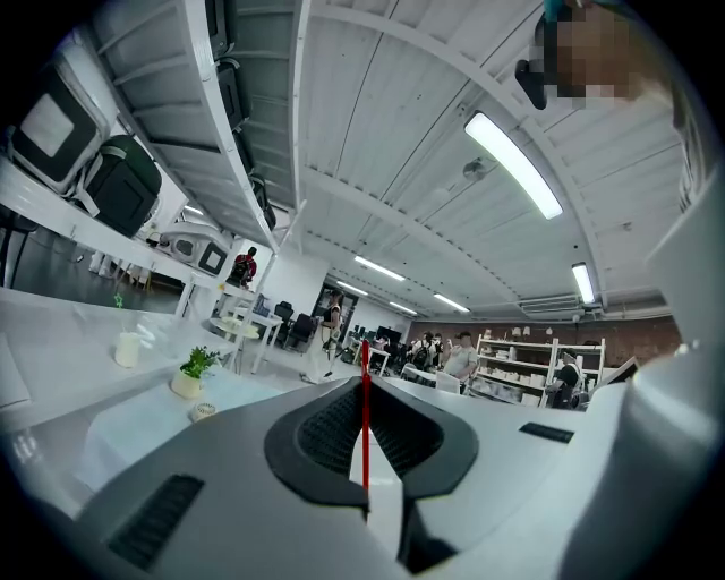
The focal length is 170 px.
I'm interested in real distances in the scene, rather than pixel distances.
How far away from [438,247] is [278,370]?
330.0 centimetres

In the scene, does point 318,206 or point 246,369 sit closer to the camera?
point 246,369

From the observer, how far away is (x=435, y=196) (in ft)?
5.402

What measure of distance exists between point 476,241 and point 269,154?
2900 mm

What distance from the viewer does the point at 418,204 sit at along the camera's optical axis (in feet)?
7.278

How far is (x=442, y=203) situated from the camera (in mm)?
2030

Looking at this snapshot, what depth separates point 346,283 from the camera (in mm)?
5279

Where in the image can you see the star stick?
(366,431)

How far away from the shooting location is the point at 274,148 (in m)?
0.815

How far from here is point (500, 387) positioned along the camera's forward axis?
9.719 ft

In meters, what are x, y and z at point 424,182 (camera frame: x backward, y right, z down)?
(-1.846, 0.764, -1.355)

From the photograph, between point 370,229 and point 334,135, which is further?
point 370,229

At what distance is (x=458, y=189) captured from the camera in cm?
172.9

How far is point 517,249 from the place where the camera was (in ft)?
6.942

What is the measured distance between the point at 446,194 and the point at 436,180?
361 millimetres

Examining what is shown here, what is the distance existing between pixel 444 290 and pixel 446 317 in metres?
1.052

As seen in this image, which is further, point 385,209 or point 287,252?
point 287,252

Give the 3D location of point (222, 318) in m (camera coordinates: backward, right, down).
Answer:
(-1.381, -1.355, 0.260)
